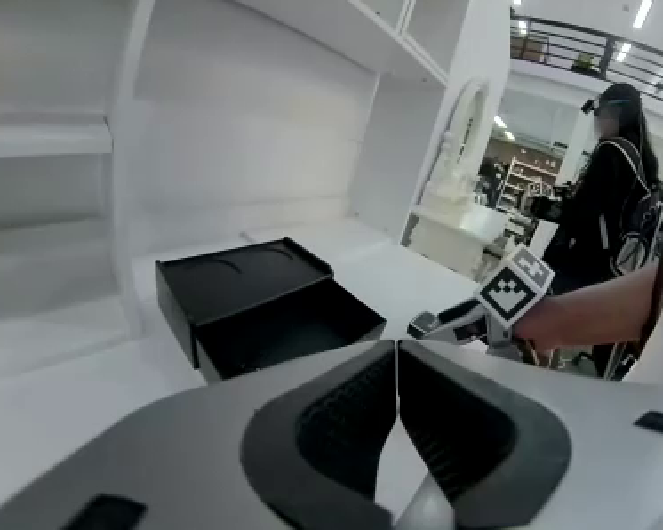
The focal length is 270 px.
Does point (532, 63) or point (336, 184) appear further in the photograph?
point (532, 63)

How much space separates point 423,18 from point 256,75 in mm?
522

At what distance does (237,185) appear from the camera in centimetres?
60.8

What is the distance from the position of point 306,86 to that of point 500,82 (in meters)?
1.997

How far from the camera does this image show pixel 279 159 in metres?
0.648

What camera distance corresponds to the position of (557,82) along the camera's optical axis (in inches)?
94.20

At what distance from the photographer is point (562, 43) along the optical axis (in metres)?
2.159

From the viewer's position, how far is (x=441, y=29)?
0.521 m

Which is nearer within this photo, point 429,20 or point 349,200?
point 429,20

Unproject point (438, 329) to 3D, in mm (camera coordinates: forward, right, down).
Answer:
(396, 160, 105)

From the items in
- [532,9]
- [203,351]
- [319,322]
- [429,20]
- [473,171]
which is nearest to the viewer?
[203,351]

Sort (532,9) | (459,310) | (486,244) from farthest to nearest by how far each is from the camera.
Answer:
1. (532,9)
2. (486,244)
3. (459,310)

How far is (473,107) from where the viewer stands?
54.31 inches

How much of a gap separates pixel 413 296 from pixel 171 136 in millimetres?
592

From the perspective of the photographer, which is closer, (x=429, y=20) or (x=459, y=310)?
(x=459, y=310)

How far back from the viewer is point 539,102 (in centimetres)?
289.4

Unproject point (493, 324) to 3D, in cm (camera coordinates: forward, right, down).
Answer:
(30.4, 20.0, 8.4)

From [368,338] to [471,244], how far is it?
3.429 feet

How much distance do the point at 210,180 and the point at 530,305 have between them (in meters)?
0.618

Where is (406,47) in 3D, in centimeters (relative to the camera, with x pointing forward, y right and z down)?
(40.8, 13.0, -43.0)

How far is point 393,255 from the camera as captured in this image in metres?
0.757

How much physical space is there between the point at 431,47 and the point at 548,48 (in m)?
4.252

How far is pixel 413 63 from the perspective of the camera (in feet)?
1.593
